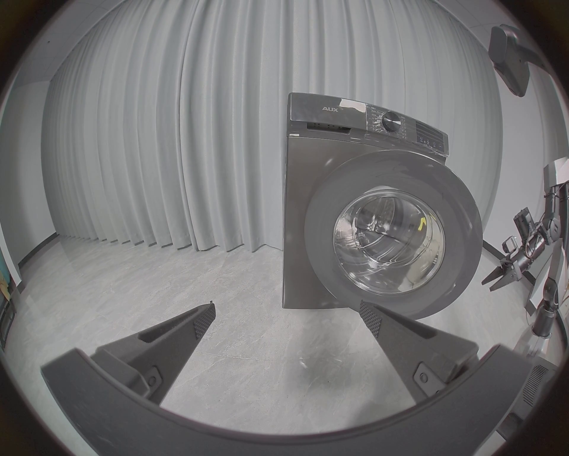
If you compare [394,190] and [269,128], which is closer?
[394,190]

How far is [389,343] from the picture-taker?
6.1 centimetres

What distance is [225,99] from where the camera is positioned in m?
0.711

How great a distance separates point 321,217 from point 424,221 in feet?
1.451

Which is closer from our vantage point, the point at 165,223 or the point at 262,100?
the point at 262,100

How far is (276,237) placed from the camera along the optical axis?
109.2 centimetres

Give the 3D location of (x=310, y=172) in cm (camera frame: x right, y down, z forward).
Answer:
(7.2, -15.7, 41.7)

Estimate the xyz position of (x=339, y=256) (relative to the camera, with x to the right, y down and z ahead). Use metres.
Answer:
(0.193, 0.100, 0.518)

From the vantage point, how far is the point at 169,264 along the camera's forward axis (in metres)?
0.926

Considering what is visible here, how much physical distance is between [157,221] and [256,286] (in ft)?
3.092

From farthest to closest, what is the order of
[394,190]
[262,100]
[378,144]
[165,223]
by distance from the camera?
[165,223]
[262,100]
[394,190]
[378,144]

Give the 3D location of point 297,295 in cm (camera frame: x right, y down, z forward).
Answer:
(5.5, 29.5, 63.5)

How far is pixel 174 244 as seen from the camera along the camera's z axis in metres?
1.048

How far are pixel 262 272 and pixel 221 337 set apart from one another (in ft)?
1.484

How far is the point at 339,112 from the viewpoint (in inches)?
13.24

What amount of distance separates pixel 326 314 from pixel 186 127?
1.284 meters

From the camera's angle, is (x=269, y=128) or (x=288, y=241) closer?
(x=288, y=241)

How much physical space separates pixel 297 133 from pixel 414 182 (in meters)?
0.384

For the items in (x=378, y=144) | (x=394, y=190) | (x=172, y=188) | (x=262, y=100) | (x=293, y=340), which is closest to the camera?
(x=378, y=144)

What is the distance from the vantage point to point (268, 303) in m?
0.728

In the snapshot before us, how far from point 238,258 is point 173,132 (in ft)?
3.115

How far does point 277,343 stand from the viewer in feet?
1.773

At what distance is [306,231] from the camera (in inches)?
18.21
